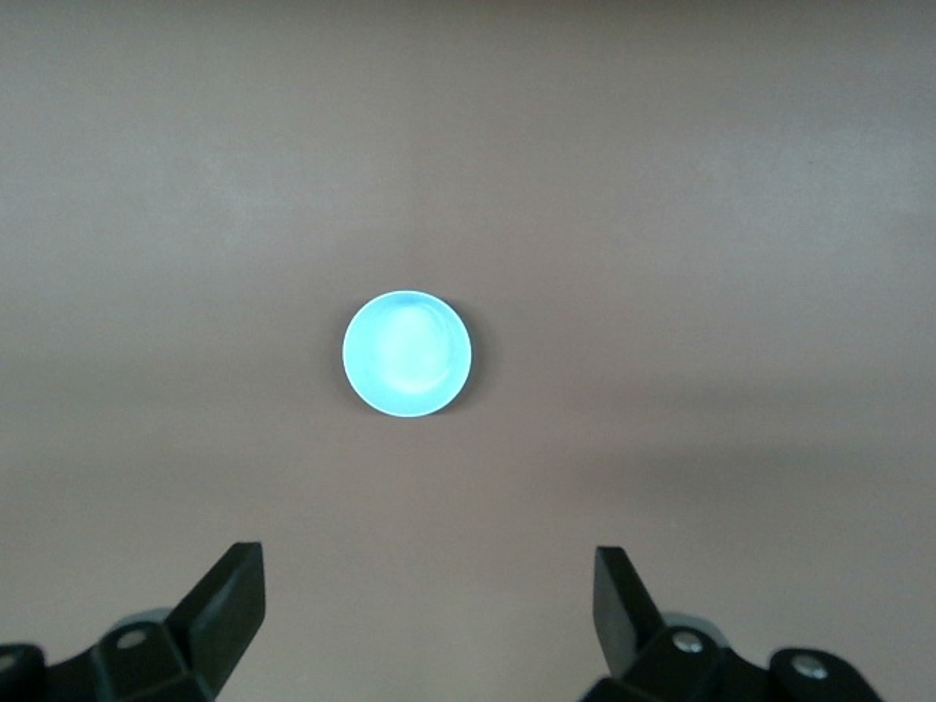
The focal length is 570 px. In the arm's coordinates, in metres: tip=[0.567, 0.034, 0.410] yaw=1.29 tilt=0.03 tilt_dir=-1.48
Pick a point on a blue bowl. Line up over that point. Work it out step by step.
Blue bowl: at (407, 344)
Spot straight below the gripper: (467, 365)
Error right in the picture ≈ -0.060 m
Error up in the picture ≈ 0.018 m
Picture right, in the arm's axes = (cos(yaw), sin(yaw)) = (cos(1.29), sin(1.29)) = (0.277, 0.961)
Picture up, in the arm's axes = (-sin(yaw), cos(yaw)) = (-0.961, 0.277)
Move = error right * picture right + error up * picture up = -0.060 * (0.277, 0.961) + 0.018 * (-0.961, 0.277) = (-0.034, -0.053) m
New position = tip + move = (0.567, 0.034) + (-0.034, -0.053) = (0.533, -0.019) m
Length of the move = sqrt((-0.034)^2 + (-0.053)^2) = 0.063 m
Lined up to begin with (within 0.02 m)? 0.063 >= 0.02, so no
